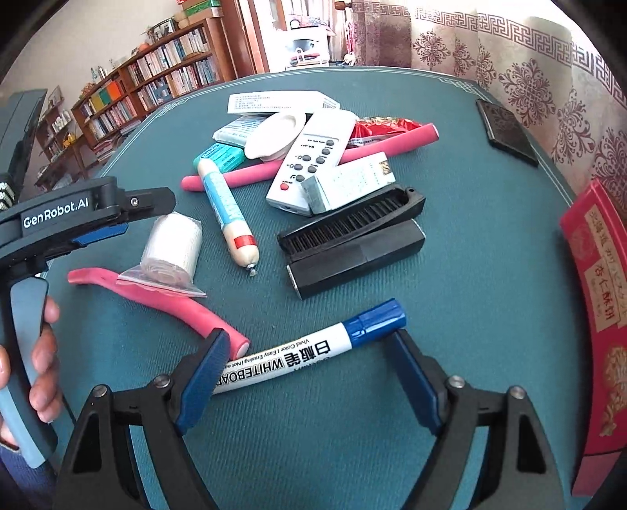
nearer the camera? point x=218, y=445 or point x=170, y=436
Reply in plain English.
Point x=170, y=436 is nearer.
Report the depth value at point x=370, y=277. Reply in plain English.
That's 13.9 centimetres.
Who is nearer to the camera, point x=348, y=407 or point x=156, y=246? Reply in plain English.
That would be point x=348, y=407.
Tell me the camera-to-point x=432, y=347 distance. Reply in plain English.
I'd estimate 11.3 centimetres.
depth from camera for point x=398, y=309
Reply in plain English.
11.5 centimetres, roughly.
